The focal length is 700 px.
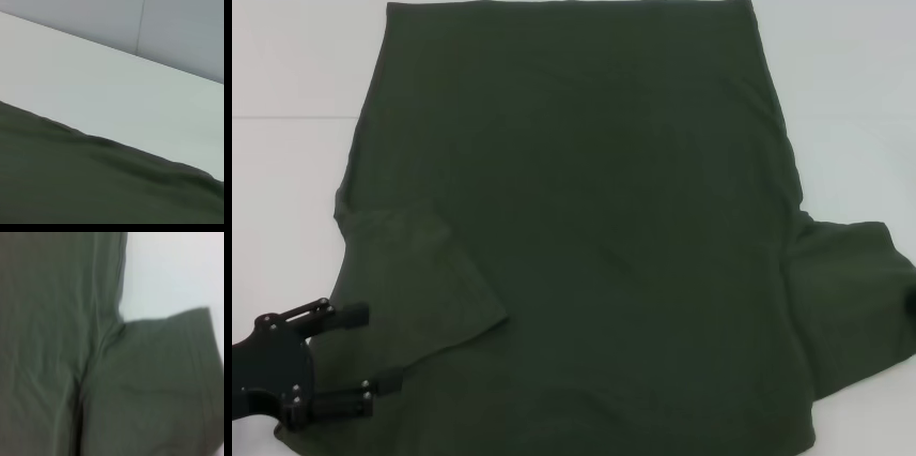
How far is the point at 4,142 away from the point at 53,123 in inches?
2.91

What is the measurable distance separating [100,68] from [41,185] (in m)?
0.40

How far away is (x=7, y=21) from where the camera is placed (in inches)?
45.08

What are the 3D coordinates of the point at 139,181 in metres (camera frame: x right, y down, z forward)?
(0.024, 0.061, 0.613)

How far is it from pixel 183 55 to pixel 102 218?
1.698 ft

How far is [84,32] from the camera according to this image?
1.11 m

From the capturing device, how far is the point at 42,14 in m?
1.15

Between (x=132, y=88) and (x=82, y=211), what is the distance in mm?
362

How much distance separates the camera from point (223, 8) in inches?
37.83

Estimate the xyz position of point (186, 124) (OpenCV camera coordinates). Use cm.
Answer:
(8.3, 1.4, 77.9)

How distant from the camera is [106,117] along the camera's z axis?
76.8 cm

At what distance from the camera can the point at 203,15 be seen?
981mm

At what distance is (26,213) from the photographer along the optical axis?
532 mm

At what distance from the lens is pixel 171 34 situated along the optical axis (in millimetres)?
1018

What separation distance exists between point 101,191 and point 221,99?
1.189ft

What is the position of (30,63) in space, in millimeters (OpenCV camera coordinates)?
(-107, -64, 933)

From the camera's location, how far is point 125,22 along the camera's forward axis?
105.9 centimetres

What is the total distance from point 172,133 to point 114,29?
0.37 meters
